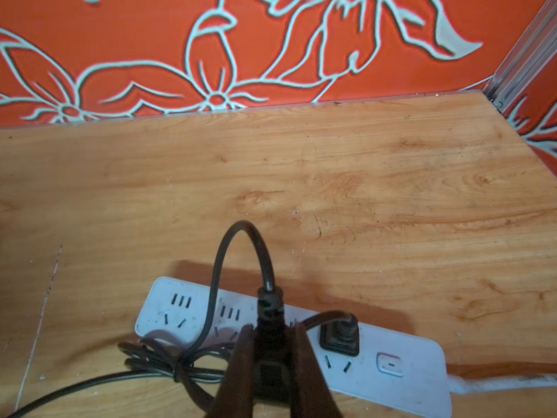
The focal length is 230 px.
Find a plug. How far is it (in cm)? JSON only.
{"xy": [339, 333], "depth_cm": 16.5}
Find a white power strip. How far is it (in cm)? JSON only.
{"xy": [395, 375], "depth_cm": 16.3}
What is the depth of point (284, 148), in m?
0.32
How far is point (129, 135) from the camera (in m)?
0.34
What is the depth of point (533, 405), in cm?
17.4
